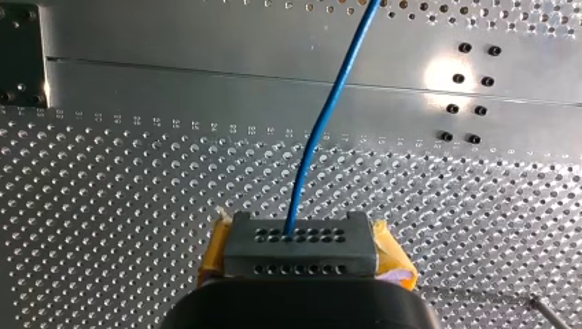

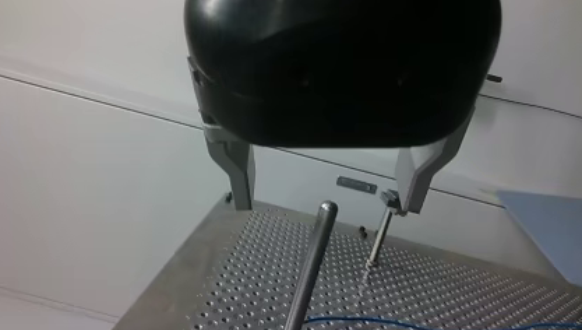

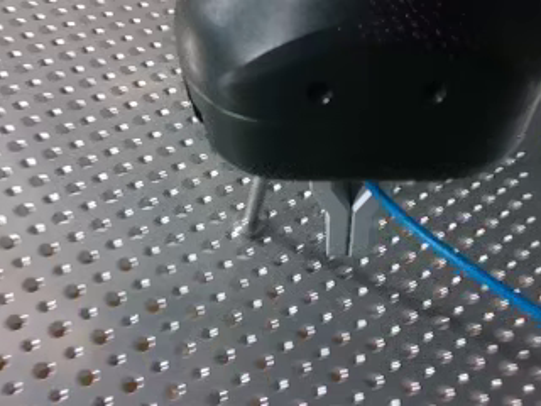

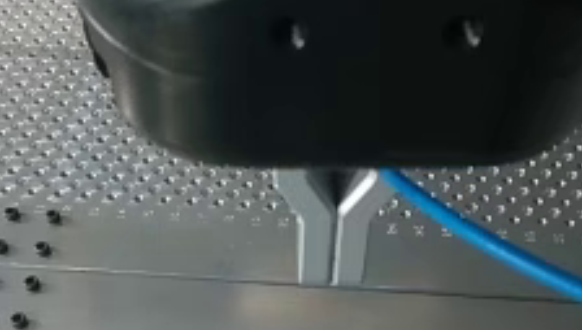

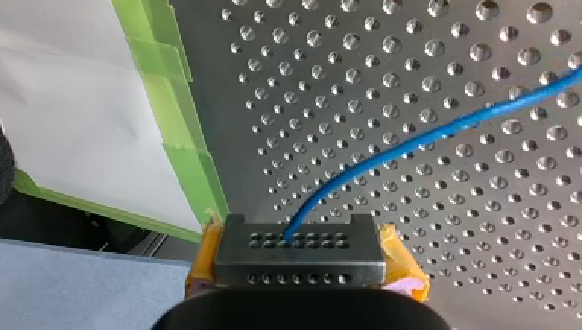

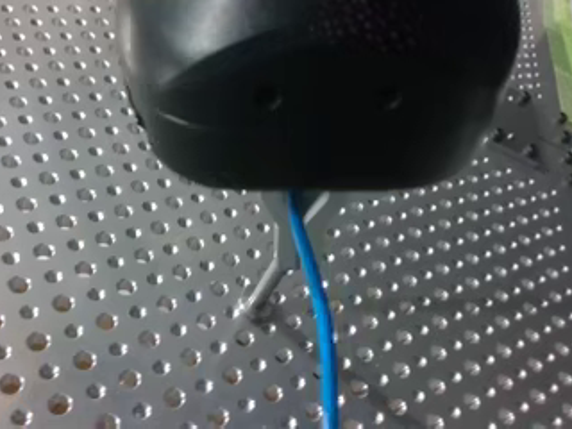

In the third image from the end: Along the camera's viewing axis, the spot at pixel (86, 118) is 25.4 inches out.
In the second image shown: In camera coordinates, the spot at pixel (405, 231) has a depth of 48.5 inches.
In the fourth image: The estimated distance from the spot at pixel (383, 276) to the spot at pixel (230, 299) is 4.2 inches.
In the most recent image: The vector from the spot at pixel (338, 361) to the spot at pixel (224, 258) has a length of 3.1 inches.
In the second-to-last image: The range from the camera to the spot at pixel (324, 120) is 10.9 inches.
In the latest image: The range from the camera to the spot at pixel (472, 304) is 12.7 inches.
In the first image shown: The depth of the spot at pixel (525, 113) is 17.1 inches.
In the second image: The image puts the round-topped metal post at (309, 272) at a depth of 10.6 inches.
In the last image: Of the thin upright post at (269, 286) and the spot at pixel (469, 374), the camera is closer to the thin upright post at (269, 286).
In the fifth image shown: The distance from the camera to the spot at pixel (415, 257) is 13.2 inches.
